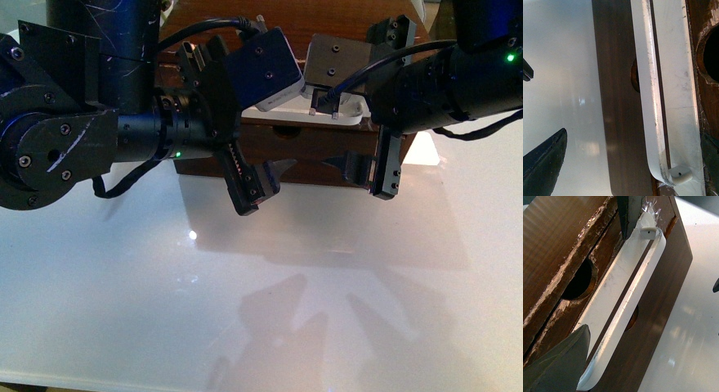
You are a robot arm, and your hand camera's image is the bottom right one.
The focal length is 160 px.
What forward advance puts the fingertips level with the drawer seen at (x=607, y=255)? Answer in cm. 7.4
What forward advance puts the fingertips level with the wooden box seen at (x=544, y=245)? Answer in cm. 6.6
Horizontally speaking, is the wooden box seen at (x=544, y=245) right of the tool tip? Nope.
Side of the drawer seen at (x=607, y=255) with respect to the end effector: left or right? left
